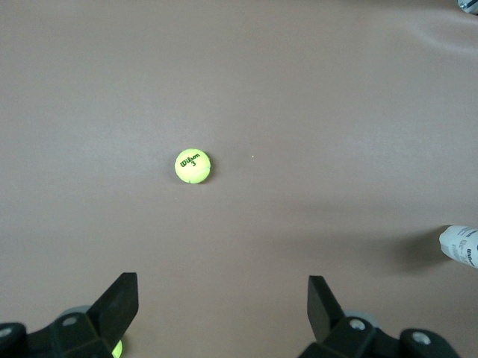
How should I move, left or right, to get my gripper in line with the ball at column 193, row 163? Left.
Please estimate how far the ball at column 193, row 163 lies ahead of the gripper tips along its pointing axis. Use meters. 0.390 meters.
